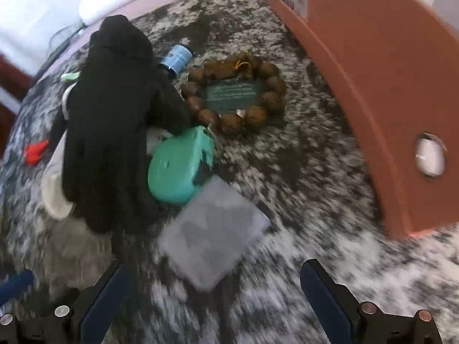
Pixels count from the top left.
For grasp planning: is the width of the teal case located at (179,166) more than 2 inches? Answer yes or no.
Yes
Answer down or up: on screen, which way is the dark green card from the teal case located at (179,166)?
Up
